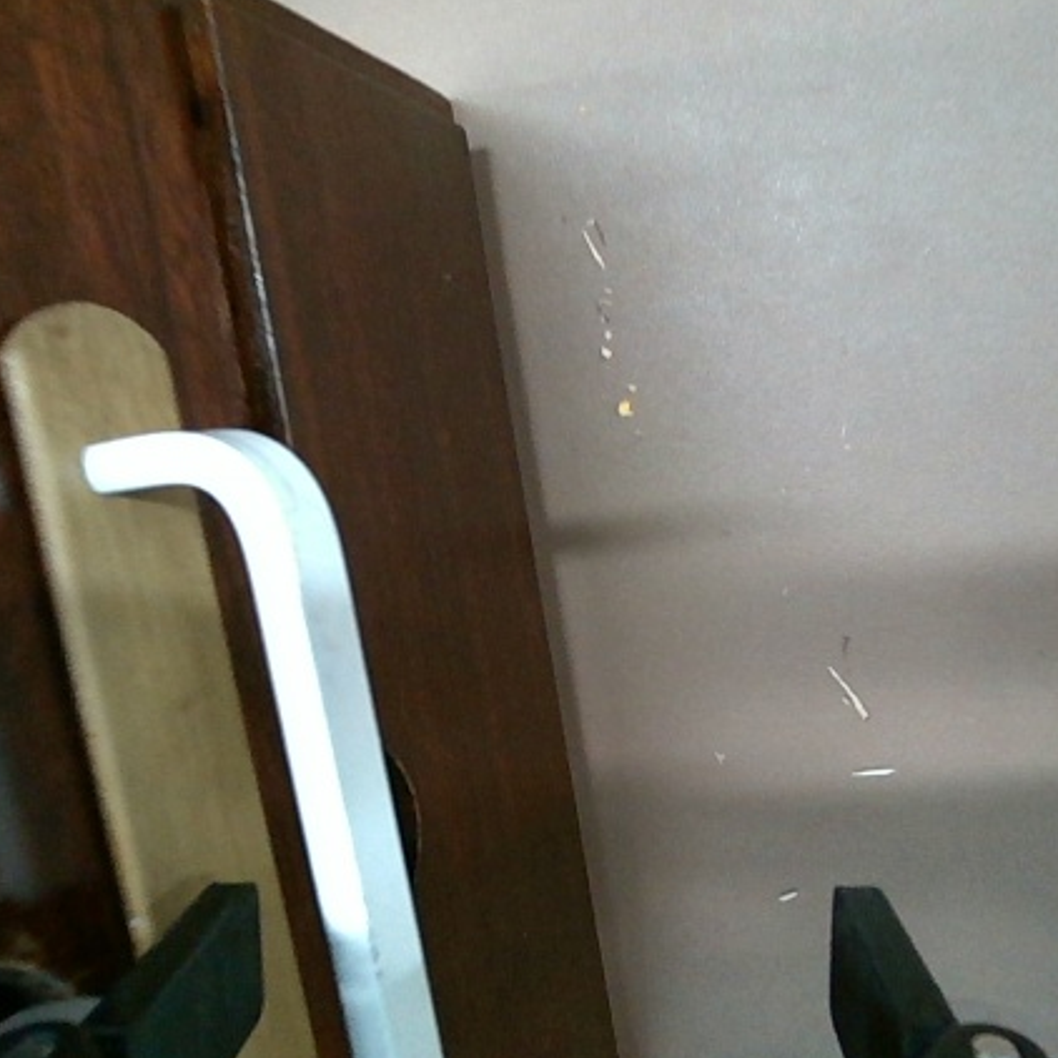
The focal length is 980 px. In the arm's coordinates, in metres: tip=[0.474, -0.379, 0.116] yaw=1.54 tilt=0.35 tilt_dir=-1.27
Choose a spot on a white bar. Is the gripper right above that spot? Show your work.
White bar: at (342, 735)
Where the gripper would land: (714, 674)
Gap right in the image ≈ -0.019 m
Gap up in the image ≈ 0.040 m (as if seen from straight overhead; perspective puts the point's pixel below the landing spot)
Image right, in the arm's axes = (cos(yaw), sin(yaw)) = (cos(1.54), sin(1.54)) = (0.031, 1.000)
Image up, in the arm's axes = (-sin(yaw), cos(yaw)) = (-1.000, 0.031)
Move = gap right × image right + gap up × image up = -0.019 × (0.031, 1.000) + 0.040 × (-1.000, 0.031) = (-0.041, -0.018) m
Goal = tip + move = (0.474, -0.379) + (-0.041, -0.018) = (0.433, -0.397) m
Distance to move = √((-0.041)² + (-0.018)²) = 0.045 m
Lined up (within 0.02 m)? 0.045 ≥ 0.02, so no
